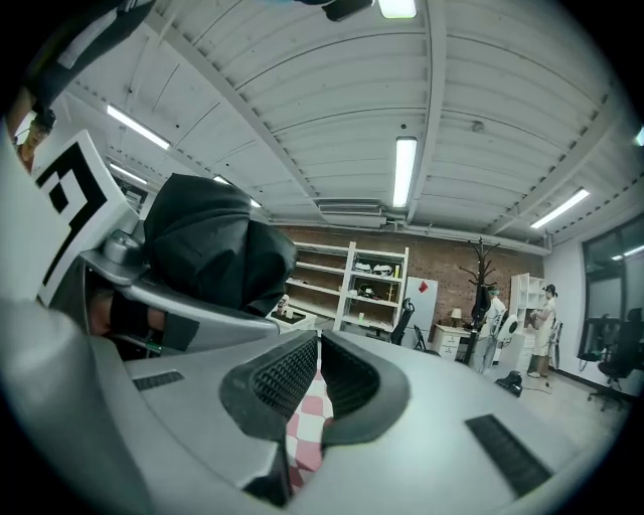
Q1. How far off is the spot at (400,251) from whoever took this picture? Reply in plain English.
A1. The spot at (400,251) sits 311.8 centimetres from the camera.

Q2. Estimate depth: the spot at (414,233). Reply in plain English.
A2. Measured from the camera, the spot at (414,233) is 293.1 centimetres away.

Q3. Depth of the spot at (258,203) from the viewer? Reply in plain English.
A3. In camera coordinates, the spot at (258,203) has a depth of 320.3 centimetres.

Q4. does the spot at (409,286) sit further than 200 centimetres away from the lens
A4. Yes

